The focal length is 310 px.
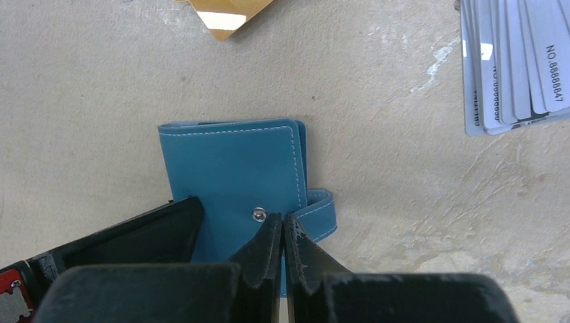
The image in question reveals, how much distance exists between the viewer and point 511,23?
12.5cm

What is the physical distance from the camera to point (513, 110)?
0.136 m

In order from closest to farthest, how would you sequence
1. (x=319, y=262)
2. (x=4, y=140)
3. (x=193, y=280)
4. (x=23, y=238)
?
1. (x=193, y=280)
2. (x=319, y=262)
3. (x=4, y=140)
4. (x=23, y=238)

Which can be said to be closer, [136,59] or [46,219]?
[136,59]

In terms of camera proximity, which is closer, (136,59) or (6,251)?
(136,59)

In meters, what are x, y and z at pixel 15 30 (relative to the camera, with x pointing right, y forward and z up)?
(-0.142, 0.164, 0.069)

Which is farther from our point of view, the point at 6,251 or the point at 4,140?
the point at 6,251

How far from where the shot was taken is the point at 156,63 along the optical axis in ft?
0.529

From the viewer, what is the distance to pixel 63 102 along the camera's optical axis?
6.91 inches

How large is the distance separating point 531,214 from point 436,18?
0.116 metres

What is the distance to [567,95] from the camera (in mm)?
129

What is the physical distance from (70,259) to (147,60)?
10.2 cm

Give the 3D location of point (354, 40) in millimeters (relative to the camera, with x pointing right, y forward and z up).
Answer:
(33, 146, 57)

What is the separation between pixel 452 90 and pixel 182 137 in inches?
5.36

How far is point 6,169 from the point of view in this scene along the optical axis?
0.646 feet

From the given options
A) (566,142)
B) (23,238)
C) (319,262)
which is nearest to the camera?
(319,262)

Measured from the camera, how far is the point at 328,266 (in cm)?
8.3

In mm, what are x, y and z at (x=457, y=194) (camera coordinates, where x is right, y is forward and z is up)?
(93, 165, -18)

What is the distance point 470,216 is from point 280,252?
4.94 inches

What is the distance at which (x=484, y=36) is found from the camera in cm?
13.1

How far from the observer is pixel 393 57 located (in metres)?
0.146

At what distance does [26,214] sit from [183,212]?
0.131 meters

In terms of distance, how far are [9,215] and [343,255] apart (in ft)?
0.743
